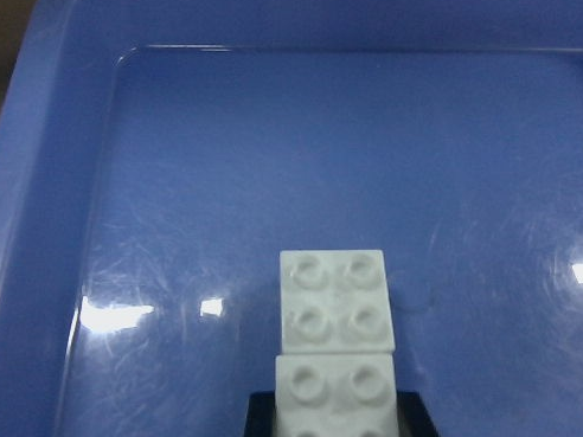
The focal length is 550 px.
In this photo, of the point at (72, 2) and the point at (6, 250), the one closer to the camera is the point at (6, 250).
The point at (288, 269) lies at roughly 16 cm from the camera.
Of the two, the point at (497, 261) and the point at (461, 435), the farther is the point at (497, 261).
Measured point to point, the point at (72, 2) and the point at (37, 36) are 2 cm apart.
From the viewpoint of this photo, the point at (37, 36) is 20 cm away.
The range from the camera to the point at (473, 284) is 19 cm.
